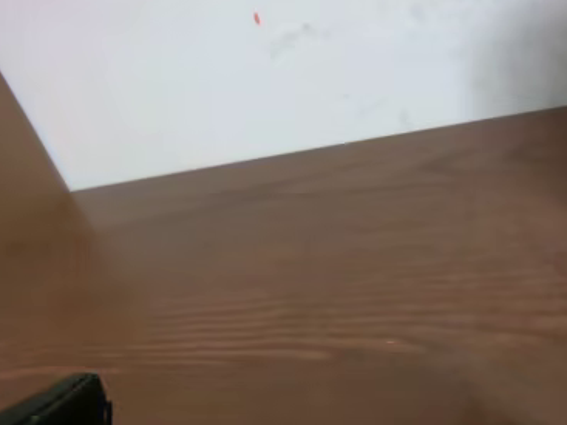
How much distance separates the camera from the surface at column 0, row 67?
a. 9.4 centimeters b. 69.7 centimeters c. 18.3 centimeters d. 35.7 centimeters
b
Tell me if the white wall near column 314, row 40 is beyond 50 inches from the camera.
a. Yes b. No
b
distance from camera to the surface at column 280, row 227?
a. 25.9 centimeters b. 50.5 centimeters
b
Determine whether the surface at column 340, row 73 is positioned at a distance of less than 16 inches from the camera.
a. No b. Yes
a
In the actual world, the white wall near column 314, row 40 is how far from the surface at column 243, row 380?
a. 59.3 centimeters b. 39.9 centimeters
b
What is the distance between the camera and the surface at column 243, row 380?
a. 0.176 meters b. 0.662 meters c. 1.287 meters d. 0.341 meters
d
